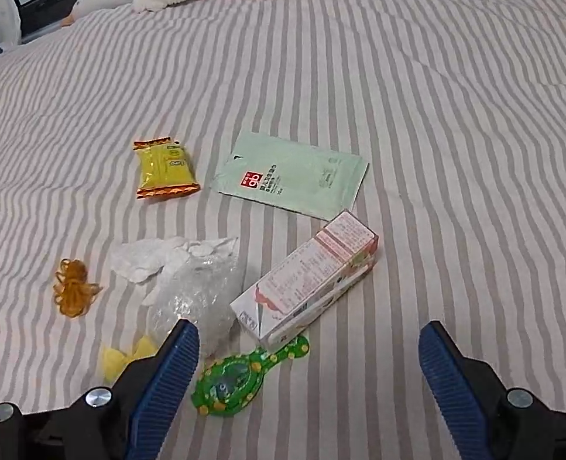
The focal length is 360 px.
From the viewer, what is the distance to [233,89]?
18.22 inches

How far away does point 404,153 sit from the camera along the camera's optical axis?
14.38 inches

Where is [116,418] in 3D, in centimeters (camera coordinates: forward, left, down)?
(7.0, 4.0, 4.4)

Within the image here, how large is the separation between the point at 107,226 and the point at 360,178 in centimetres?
27.3

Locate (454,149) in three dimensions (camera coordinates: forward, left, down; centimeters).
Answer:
(35.8, -18.8, -9.0)

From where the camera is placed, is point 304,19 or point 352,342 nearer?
point 352,342

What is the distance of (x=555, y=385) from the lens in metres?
0.21

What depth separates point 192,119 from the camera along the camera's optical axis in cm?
44.0

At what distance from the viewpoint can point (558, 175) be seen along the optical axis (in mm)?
323

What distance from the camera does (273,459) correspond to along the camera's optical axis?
21.9 cm

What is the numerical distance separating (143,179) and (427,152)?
303 millimetres

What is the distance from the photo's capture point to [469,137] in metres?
0.36

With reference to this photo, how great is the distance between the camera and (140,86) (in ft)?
1.67

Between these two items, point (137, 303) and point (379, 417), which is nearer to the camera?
point (379, 417)

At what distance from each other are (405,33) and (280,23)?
8.03 inches

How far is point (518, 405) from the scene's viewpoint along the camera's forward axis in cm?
6.4

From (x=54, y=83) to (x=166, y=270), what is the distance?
54.6 centimetres

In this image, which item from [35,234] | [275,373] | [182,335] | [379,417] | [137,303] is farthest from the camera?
[35,234]

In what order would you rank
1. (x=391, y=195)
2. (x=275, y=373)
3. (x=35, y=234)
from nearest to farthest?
(x=275, y=373), (x=391, y=195), (x=35, y=234)

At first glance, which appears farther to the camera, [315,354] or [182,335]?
[315,354]

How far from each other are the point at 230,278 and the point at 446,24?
521 millimetres

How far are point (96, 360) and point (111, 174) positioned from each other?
225 mm

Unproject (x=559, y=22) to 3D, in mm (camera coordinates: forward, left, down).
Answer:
(428, -495, -386)
